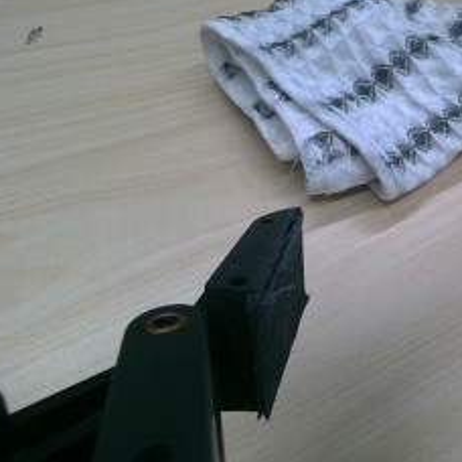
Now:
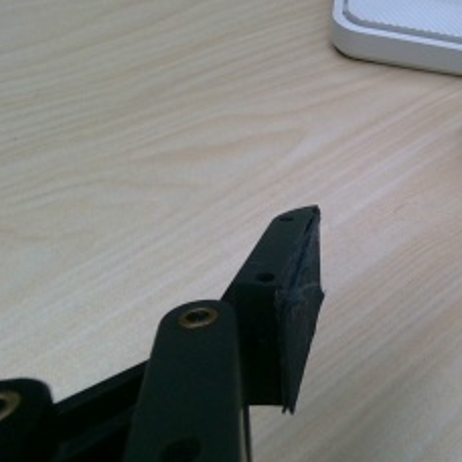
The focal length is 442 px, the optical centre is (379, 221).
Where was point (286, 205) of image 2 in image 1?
out of view
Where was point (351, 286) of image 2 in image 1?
out of view
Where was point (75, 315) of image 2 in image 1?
[334, 239]
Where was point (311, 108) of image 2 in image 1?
out of view
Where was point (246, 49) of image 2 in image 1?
hidden
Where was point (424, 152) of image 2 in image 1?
out of view
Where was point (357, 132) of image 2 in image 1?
out of view
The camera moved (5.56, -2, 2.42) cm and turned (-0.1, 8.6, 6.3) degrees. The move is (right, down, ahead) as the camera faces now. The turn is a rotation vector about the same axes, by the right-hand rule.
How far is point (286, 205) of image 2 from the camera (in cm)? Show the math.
Same point in image 1: out of view, so can't triangulate
Depth by eye ≈ 17.9 cm
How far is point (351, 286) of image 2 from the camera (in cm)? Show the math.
Same point in image 1: out of view, so can't triangulate
Depth by eye ≈ 16.1 cm
